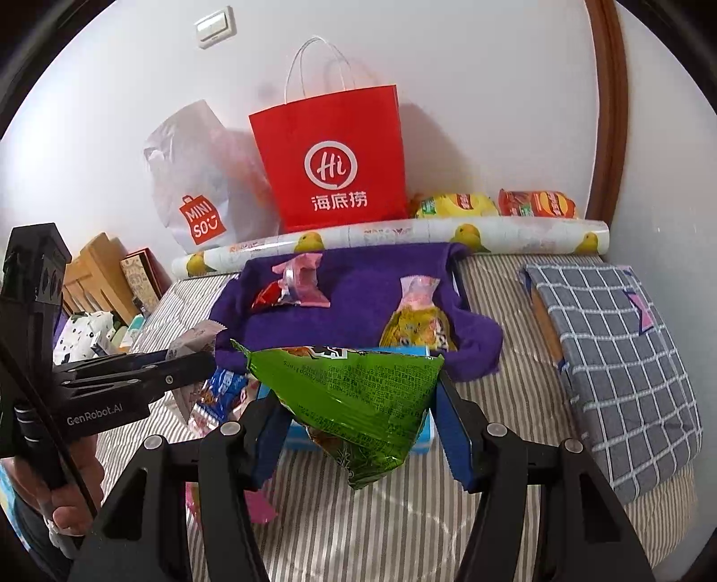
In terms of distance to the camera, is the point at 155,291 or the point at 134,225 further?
the point at 155,291

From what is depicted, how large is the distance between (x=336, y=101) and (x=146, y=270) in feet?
2.56

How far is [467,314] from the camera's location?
287 millimetres

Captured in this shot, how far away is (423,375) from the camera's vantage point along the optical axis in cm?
10.3

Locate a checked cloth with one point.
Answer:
[614,354]

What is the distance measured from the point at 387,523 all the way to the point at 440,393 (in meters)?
0.18

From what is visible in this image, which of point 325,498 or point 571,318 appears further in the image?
point 571,318

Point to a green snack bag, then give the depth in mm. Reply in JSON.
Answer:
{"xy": [354, 394], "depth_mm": 95}

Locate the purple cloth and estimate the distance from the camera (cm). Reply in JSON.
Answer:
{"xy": [363, 309], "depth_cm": 36.8}

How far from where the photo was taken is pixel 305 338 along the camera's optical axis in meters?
0.34

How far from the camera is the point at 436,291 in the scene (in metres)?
0.36

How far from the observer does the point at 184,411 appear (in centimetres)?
14.9

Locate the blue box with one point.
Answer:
(426,430)

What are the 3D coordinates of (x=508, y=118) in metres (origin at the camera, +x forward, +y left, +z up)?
(0.395, -0.282, 0.364)

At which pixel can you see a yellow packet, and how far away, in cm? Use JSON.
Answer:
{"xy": [419, 329], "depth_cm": 27.8}

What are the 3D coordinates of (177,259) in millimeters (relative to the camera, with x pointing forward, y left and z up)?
(481, 397, 96)

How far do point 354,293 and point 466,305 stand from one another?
160 millimetres

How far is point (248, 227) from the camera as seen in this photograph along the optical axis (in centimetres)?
46.3

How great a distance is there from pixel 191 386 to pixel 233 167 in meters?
0.41

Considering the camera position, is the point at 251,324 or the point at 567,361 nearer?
the point at 567,361

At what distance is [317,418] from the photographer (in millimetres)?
88

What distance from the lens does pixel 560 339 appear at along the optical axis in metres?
0.25
